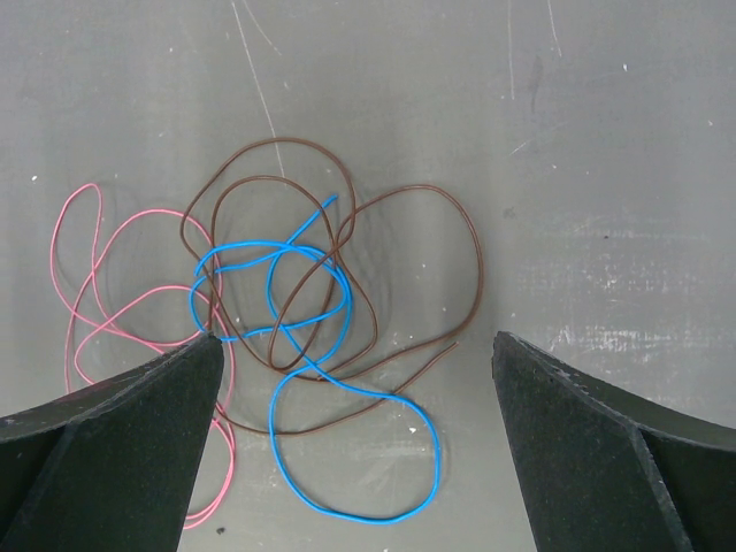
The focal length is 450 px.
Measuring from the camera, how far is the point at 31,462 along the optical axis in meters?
0.064

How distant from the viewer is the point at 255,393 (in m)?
0.249

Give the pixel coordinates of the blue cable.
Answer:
(434, 454)

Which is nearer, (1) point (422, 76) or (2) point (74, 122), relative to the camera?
(1) point (422, 76)

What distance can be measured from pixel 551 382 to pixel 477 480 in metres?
0.141

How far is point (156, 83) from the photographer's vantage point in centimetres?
26.1

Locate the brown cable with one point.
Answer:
[480, 270]

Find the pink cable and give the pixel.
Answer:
[74,358]

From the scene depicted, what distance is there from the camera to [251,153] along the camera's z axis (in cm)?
24.7

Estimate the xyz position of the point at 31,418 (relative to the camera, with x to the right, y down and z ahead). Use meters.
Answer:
(-0.059, 0.024, 0.079)

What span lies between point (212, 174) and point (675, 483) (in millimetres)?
248

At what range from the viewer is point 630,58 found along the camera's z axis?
200 millimetres

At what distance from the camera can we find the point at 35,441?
0.214ft

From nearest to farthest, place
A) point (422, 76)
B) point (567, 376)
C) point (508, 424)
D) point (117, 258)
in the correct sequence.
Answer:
point (567, 376), point (508, 424), point (422, 76), point (117, 258)

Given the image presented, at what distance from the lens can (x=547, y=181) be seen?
0.210m

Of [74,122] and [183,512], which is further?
[74,122]

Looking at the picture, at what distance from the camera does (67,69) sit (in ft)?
0.907

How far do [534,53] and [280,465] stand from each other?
246 millimetres

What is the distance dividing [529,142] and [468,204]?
4.0 cm

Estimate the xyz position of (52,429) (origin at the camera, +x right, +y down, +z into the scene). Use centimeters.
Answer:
(-5.0, 2.4, 7.1)
